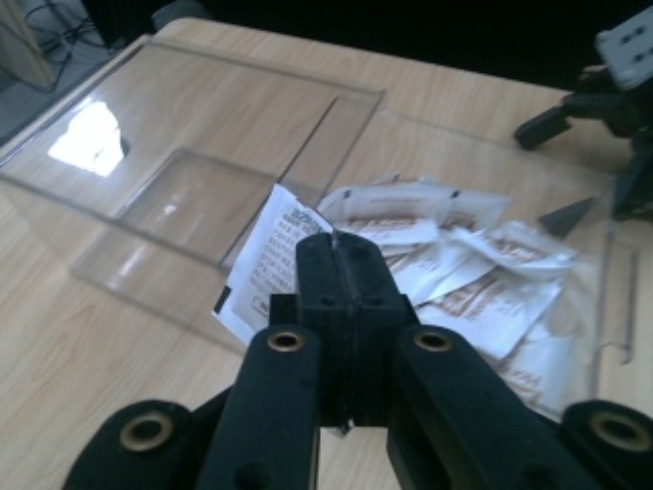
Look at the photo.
Operator: quick check: point (25, 176) or point (474, 82) closer to cam?
Robot: Should be point (25, 176).
Operator: So which is further, point (468, 80) or point (219, 223)?
Robot: It's point (468, 80).
Operator: Find which of point (611, 168) and point (360, 327) lies farther from the camera.
Robot: That would be point (611, 168).
